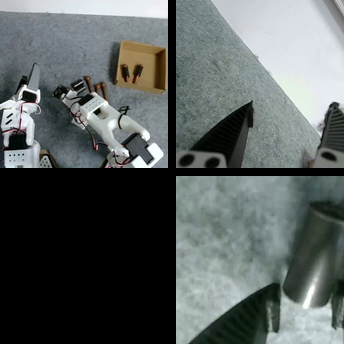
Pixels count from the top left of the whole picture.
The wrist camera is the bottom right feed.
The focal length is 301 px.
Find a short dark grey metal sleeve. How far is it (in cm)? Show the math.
Position in the image: (320, 255)
Opposite edges: (301, 304), (336, 205)
Size in the image = sqrt((336 - 301)**2 + (304 - 205)**2) = 105 px
True size ~ 3.7 cm
Distance = focal length * true size / size in the image = 301 * 3.7 / 105 = 10.6 cm
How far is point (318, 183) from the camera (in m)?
0.10
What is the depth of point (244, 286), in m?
0.12
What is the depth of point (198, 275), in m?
0.11
